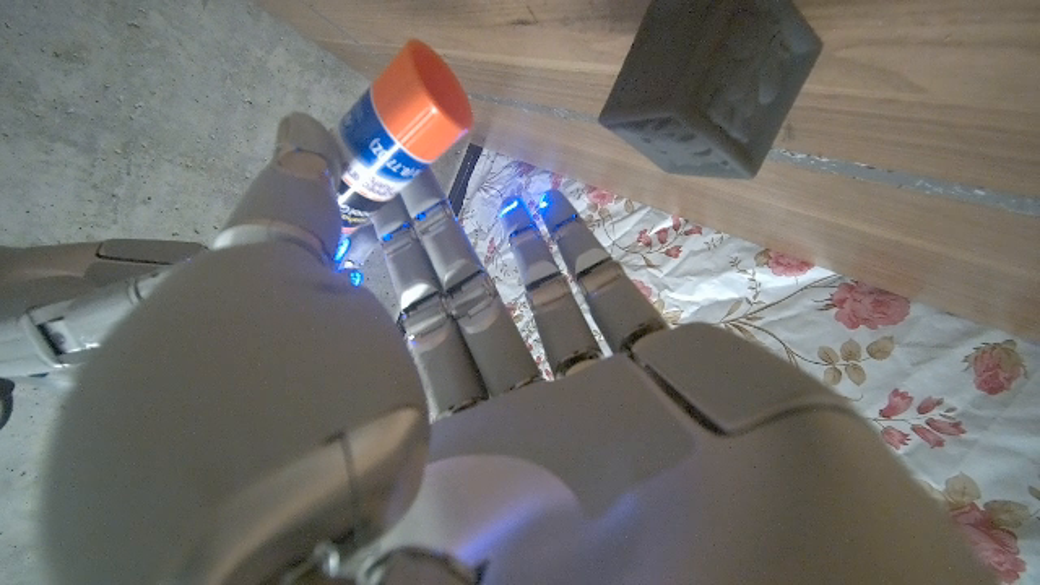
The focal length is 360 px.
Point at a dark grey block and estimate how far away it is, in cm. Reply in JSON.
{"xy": [710, 85], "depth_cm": 13.6}
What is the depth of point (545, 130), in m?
0.458
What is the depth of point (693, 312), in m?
0.506
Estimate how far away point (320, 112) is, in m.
0.699
